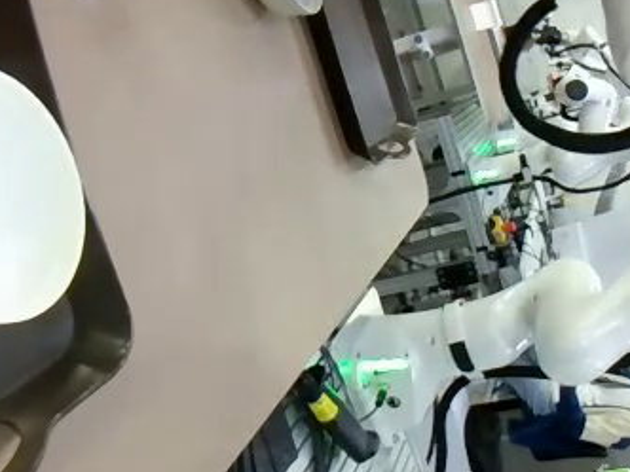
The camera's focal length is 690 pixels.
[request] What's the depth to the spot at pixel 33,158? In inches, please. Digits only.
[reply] 12.9
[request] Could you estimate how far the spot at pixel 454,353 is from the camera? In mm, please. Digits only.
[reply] 1084
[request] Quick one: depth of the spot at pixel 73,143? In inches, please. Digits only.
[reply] 16.6
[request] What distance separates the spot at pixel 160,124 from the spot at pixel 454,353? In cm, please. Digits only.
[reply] 71.7
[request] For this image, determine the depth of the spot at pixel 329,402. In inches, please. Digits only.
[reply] 36.6
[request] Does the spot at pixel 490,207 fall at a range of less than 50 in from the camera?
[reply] No
